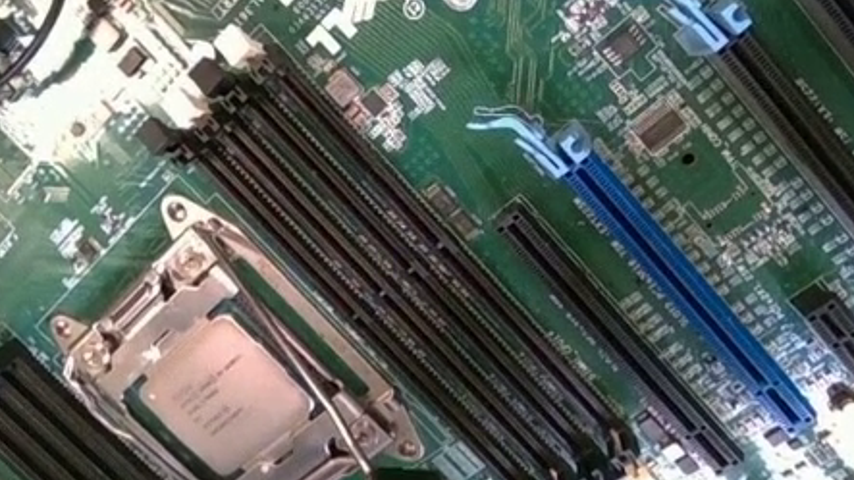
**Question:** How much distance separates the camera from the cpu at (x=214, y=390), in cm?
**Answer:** Roughly 22.1 cm.

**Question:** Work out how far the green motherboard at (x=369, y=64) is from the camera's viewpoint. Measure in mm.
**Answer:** Roughly 188 mm.

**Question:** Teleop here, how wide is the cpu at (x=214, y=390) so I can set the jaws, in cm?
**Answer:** Roughly 4.0 cm.

